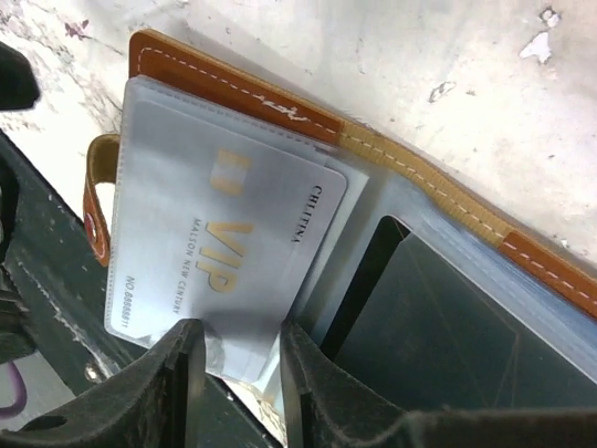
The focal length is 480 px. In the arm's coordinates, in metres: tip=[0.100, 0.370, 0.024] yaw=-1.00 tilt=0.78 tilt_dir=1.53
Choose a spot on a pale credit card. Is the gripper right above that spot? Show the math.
Pale credit card: at (227, 204)
Spot straight below the gripper: (241, 329)
Error right in the image ≈ 0.003 m
Error up in the image ≈ 0.043 m
Image right, in the arm's axes = (cos(yaw), sin(yaw)) = (cos(-1.00), sin(-1.00)) = (0.540, -0.841)
Image up, in the arm's axes = (-sin(yaw), cos(yaw)) = (0.841, 0.540)
Move = error right × image right + error up × image up = 0.003 × (0.540, -0.841) + 0.043 × (0.841, 0.540) = (0.038, 0.021) m
New position = tip + move = (0.100, 0.370) + (0.038, 0.021) = (0.138, 0.391) m
Distance to move = √(0.038² + 0.021²) = 0.043 m
Lined up (within 0.02 m)? 0.043 ≥ 0.02, so no
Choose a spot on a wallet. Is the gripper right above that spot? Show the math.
Wallet: at (442, 288)
Spot straight below the gripper: (241, 329)
Error right in the image ≈ 0.057 m
Error up in the image ≈ 0.033 m
Image right, in the arm's axes = (cos(yaw), sin(yaw)) = (cos(-1.00), sin(-1.00)) = (0.540, -0.841)
Image up, in the arm's axes = (-sin(yaw), cos(yaw)) = (0.841, 0.540)
Move = error right × image right + error up × image up = 0.057 × (0.540, -0.841) + 0.033 × (0.841, 0.540) = (0.059, -0.030) m
New position = tip + move = (0.100, 0.370) + (0.059, -0.030) = (0.159, 0.340) m
Distance to move = √(0.059² + (-0.030)²) = 0.066 m
Lined up (within 0.02 m)? 0.066 ≥ 0.02, so no
